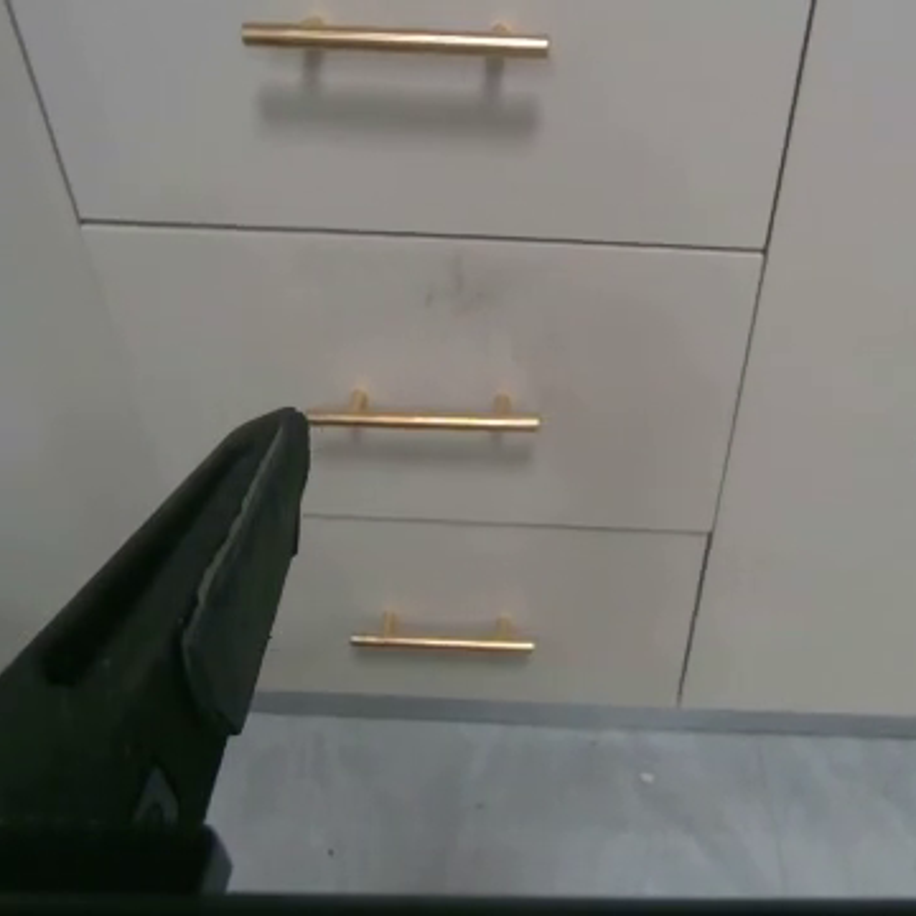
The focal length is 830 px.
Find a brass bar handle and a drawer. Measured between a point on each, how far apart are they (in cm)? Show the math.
Brass bar handle: pixel (354, 418), depth ≈ 54.8 cm
Drawer: pixel (609, 141), depth ≈ 43.6 cm
Difference in the image plane ≈ 21.4 cm
Depth difference = 54.8 − 43.6 = 11.2 cm
Straight-line distance = √(difference in the image plane² + depth difference²) = √(21.4² + 11.2²) = 24.2 cm
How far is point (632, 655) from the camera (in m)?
0.728
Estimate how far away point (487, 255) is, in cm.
48.1
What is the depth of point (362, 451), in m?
0.585
